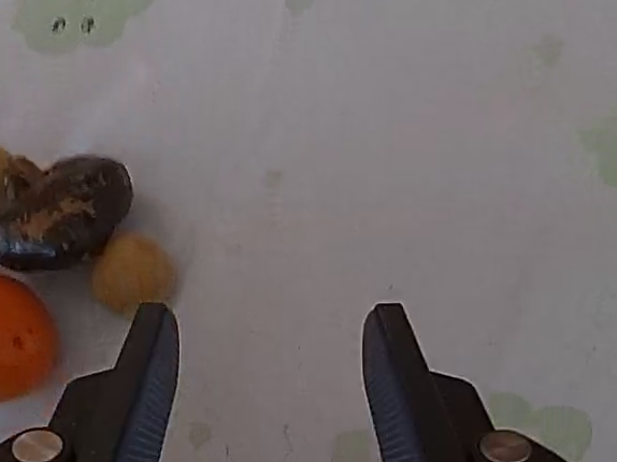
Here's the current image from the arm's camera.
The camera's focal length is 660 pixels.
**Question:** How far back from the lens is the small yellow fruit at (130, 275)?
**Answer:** about 7.2 inches

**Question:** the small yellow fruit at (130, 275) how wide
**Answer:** about 0.9 inches

